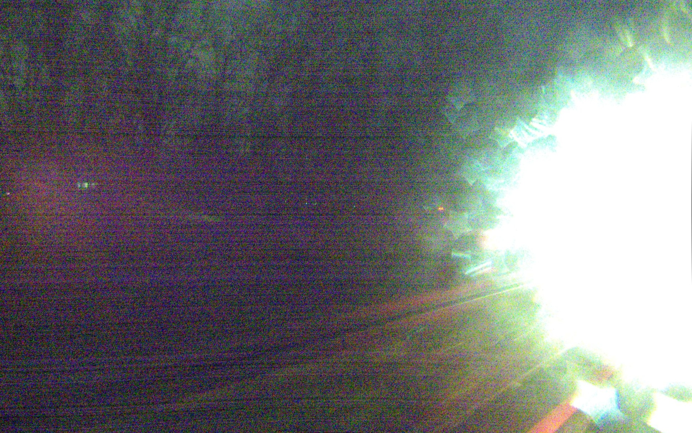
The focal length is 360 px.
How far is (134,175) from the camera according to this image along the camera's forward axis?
3636mm

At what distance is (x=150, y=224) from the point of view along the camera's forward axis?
12.9ft

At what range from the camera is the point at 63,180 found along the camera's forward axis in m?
3.42

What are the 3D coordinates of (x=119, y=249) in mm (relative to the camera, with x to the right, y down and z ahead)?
(-2301, 370, 3713)

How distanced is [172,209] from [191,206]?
1.31 feet

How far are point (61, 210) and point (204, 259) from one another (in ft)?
5.18

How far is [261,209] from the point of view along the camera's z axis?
4.80m

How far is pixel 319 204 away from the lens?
4946 mm

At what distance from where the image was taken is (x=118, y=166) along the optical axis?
13.2 ft

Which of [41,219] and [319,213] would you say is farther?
[319,213]

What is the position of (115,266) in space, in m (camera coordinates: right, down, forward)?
(-2.19, 0.50, 3.46)

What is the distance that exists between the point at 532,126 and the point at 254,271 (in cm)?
2543

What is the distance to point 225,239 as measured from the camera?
16.0 ft

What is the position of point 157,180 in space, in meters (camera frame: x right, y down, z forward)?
(-2.06, -0.34, 4.02)

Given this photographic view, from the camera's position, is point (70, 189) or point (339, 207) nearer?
point (70, 189)

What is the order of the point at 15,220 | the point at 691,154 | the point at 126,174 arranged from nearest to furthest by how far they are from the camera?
the point at 15,220 < the point at 126,174 < the point at 691,154

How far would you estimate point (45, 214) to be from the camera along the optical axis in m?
3.22

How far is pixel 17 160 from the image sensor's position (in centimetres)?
332

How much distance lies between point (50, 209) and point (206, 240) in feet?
5.45

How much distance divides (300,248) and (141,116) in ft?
8.56

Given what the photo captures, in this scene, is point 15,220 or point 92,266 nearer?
point 15,220

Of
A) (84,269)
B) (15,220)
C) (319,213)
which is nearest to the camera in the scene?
(15,220)

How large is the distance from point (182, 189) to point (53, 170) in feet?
4.43
